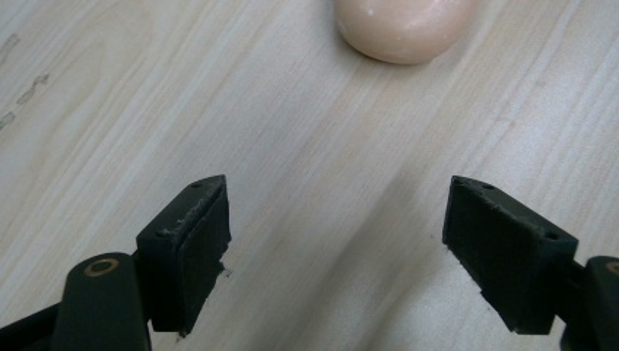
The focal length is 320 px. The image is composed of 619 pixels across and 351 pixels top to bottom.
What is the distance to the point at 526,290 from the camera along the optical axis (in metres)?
0.068

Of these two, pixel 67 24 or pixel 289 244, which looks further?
pixel 67 24

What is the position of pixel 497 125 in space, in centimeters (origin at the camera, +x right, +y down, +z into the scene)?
(7.7, -2.1, 13.0)

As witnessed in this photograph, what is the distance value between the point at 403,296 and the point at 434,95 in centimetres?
8.3

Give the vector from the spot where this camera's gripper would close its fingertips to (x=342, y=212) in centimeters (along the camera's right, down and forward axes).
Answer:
(0.4, 0.8, 1.5)

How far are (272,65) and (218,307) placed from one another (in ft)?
0.342

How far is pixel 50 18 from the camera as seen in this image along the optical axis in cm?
14.9

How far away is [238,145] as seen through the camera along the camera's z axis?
13.5cm

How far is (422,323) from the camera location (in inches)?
4.76

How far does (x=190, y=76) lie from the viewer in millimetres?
141

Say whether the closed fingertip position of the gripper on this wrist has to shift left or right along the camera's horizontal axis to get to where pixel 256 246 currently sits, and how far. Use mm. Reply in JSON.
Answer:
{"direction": "left", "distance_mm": 31}

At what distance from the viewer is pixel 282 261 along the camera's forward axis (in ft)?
0.418

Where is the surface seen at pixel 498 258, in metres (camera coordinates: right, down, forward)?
(0.045, 0.020, 0.075)

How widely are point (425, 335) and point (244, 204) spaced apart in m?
0.087

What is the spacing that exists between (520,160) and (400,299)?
0.242 ft

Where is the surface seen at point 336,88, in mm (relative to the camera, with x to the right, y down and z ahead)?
(11, -37, 136)

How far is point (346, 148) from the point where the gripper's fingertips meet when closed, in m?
0.027

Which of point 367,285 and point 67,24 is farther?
point 67,24

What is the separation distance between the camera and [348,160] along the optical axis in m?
0.131

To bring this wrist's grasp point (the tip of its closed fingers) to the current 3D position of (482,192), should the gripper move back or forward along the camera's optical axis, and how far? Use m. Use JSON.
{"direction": "back", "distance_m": 0.030}

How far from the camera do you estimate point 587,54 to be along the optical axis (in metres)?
0.132

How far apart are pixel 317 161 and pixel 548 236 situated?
83 mm

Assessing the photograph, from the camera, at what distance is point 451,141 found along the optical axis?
0.427 feet

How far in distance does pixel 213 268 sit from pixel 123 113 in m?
0.096
